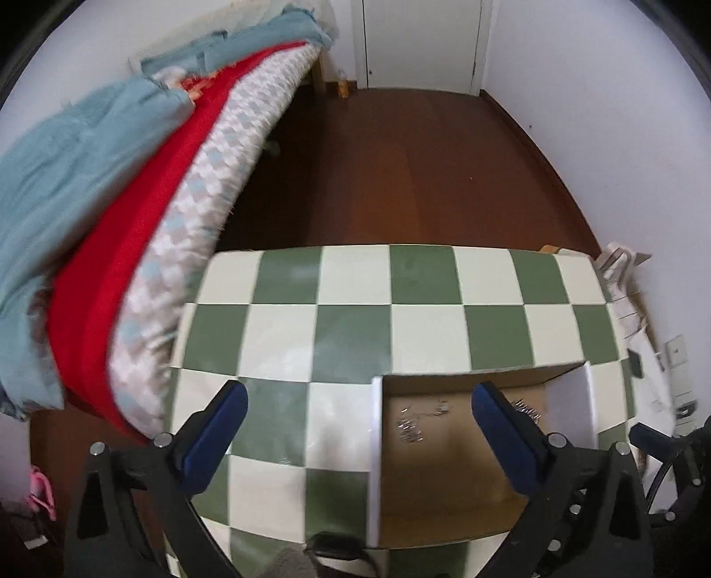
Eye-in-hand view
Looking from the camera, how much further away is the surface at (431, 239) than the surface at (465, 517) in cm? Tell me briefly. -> The surface at (431, 239) is farther by 69.3 centimeters.
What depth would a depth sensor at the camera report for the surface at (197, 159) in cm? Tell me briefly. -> Looks like 40.7 centimeters.
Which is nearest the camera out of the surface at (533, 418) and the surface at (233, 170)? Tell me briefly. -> Should be the surface at (533, 418).
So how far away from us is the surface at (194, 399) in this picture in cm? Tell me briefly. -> 23.4 centimeters, roughly.
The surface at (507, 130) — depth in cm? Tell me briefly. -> Looks like 125.0 centimeters.
